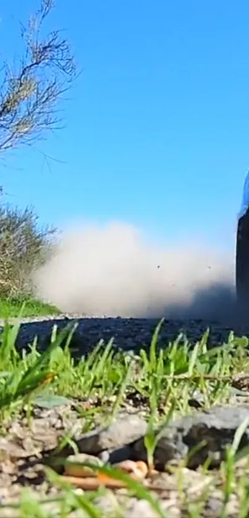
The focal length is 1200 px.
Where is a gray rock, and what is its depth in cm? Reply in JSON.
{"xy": [113, 434], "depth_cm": 101.0}
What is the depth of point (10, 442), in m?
1.056
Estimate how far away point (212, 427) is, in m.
1.011
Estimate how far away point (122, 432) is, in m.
1.016
